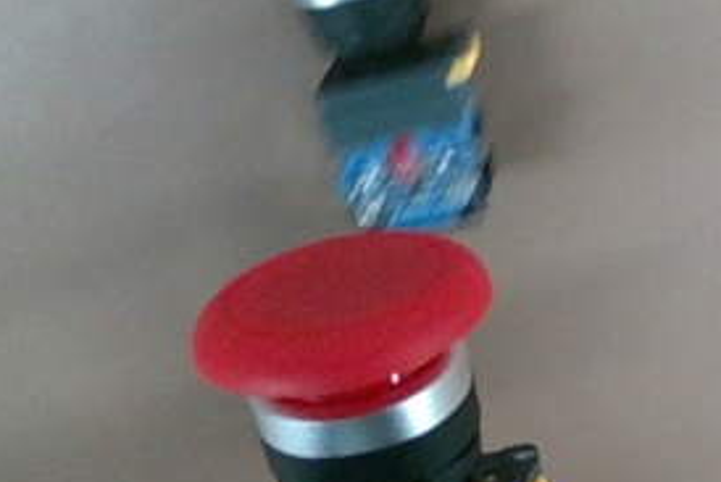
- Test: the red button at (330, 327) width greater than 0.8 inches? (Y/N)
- Y
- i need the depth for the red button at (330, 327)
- 5.0 inches
